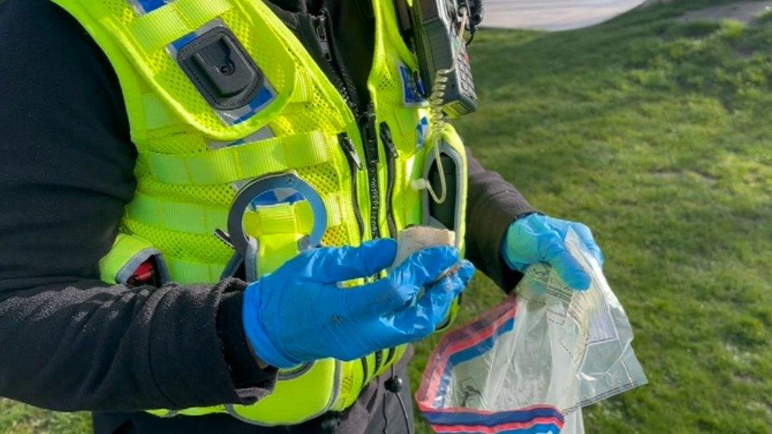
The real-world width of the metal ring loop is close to 85 millimeters.
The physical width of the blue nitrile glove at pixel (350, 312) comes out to 92 millimeters.
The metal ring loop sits 991 millimeters from the camera.
